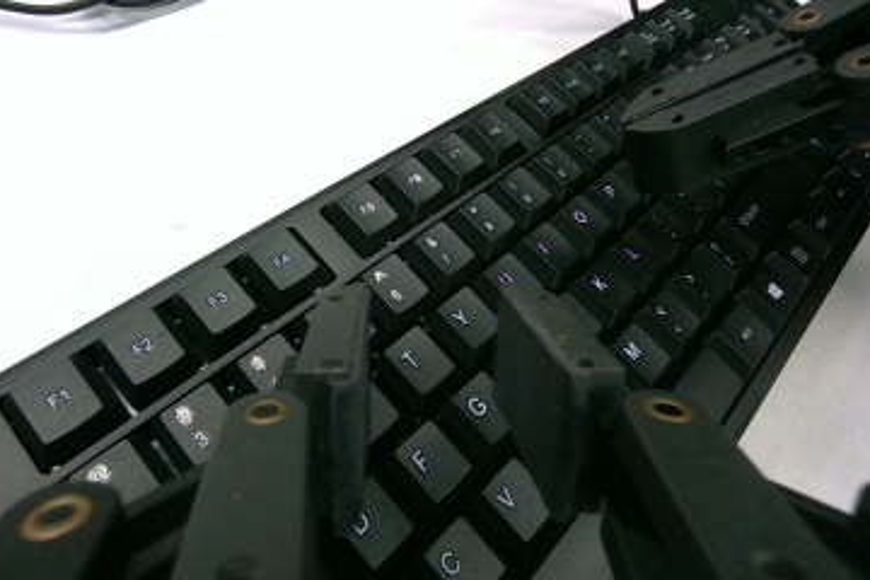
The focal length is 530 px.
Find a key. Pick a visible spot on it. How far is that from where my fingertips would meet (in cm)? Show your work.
Where the fingertips would meet: pixel (436, 325), depth ~ 11.4 cm
Key: pixel (59, 416), depth ~ 10.3 cm
Ahead = object depth - fingertip depth = 10.3 - 11.4 = -1.1 cm
Right of the fingertips ~ -7.6 cm
Down from the fingertips ~ 1.8 cm
Straight-line distance = sqrt(ahead**2 + right**2 + down**2) = sqrt((-1.1)**2 + (-7.6)**2 + 1.8**2) = 7.9 cm
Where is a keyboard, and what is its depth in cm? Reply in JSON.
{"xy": [503, 204], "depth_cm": 16.0}
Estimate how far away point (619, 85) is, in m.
0.206
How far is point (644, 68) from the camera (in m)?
0.216
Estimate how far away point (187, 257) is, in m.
0.152
